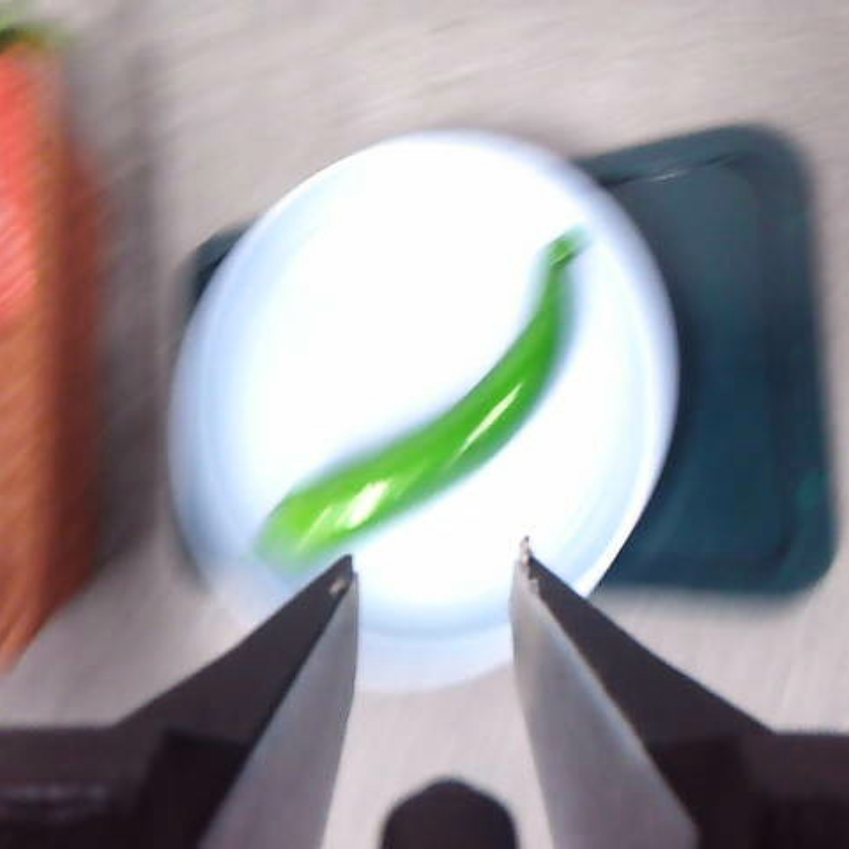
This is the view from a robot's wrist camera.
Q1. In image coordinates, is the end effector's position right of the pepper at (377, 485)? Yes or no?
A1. Yes

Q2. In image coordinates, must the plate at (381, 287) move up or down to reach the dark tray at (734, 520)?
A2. Down

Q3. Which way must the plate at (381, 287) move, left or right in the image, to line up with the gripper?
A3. Right

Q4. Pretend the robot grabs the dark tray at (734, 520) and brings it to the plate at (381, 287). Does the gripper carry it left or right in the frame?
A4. Left

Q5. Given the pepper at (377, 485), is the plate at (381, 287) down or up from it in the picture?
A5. Up

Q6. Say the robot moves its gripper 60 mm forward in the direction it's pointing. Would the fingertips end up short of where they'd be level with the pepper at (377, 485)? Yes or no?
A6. Yes

